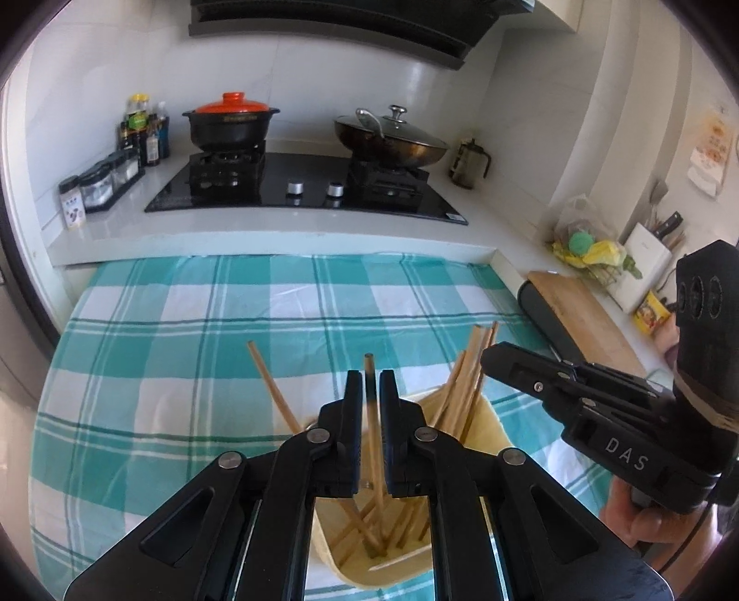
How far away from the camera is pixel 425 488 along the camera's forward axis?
0.064m

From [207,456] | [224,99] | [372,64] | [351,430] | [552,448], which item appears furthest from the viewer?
[372,64]

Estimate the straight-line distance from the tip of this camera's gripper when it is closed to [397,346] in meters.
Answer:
0.281

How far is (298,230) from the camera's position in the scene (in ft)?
1.565

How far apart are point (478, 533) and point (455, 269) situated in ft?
1.949

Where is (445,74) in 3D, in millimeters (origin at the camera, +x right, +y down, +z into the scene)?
(283, -839, 753)

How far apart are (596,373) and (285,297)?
1.324 ft

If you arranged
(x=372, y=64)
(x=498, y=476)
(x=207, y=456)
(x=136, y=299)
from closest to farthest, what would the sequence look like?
(x=498, y=476)
(x=207, y=456)
(x=136, y=299)
(x=372, y=64)

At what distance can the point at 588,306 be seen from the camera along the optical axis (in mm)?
493

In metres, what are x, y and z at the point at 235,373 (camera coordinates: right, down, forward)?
(-0.161, 0.082, 0.317)

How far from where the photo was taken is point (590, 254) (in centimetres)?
58.6

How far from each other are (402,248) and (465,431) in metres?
0.399

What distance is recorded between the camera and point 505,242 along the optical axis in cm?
65.5

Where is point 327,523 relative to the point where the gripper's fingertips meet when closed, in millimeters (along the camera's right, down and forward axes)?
(-37, 166, 76)

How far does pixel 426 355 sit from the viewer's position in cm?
40.6

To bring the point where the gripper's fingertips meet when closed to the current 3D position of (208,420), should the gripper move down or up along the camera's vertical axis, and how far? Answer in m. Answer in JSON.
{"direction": "down", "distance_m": 0.093}

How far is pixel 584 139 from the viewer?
1.702 ft

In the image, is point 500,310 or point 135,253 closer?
point 135,253

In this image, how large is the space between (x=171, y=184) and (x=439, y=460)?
0.749m

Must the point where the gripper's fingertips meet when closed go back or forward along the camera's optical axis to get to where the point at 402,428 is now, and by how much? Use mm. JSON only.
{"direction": "back", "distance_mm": 48}

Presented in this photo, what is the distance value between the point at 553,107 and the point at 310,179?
75.9 cm

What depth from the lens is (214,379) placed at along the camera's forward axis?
30.2 cm

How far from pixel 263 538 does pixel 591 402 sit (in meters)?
0.119

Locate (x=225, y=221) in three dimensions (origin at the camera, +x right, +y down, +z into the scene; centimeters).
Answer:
(-25.7, -15.4, 45.6)

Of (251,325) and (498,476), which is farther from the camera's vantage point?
(251,325)

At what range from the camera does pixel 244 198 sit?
0.524 metres

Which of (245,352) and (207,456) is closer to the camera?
(207,456)
